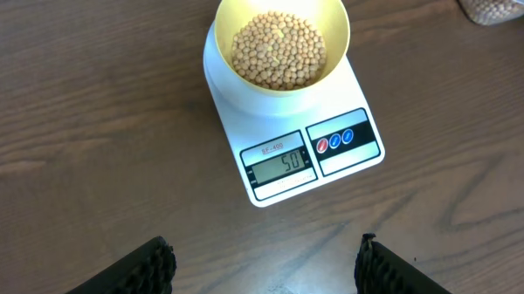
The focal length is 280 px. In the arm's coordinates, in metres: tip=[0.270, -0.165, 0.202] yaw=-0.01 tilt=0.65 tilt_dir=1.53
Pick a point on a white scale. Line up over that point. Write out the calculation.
White scale: at (303, 136)
Spot straight below the gripper: (261, 227)
Error right in the image ≈ 0.043 m
Error up in the image ≈ 0.093 m
Image right, in the arm's axes = (cos(yaw), sin(yaw)) = (cos(-0.01), sin(-0.01)) = (1.000, -0.010)
Image up, in the arm's axes = (-sin(yaw), cos(yaw)) = (0.010, 1.000)
Move = error right × image right + error up × image up = 0.043 × (1.000, -0.010) + 0.093 × (0.010, 1.000) = (0.044, 0.093) m
Target = tip + move = (0.270, -0.165) + (0.044, 0.093) = (0.314, -0.072) m
Length of the move = √(0.044² + 0.093²) = 0.103 m
Lined up already (within 0.02 m)? 0.103 ≥ 0.02, so no
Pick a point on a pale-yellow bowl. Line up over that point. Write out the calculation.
Pale-yellow bowl: at (324, 12)
Spot straight below the gripper: (261, 227)
Error right in the image ≈ 0.058 m
Error up in the image ≈ 0.205 m
Image right, in the arm's axes = (cos(yaw), sin(yaw)) = (cos(-0.01), sin(-0.01)) = (1.000, -0.010)
Image up, in the arm's axes = (-sin(yaw), cos(yaw)) = (0.010, 1.000)
Move = error right × image right + error up × image up = 0.058 × (1.000, -0.010) + 0.205 × (0.010, 1.000) = (0.060, 0.204) m
Target = tip + move = (0.270, -0.165) + (0.060, 0.204) = (0.330, 0.039) m
Length of the move = √(0.060² + 0.204²) = 0.213 m
Lined up already (within 0.02 m)? 0.213 ≥ 0.02, so no
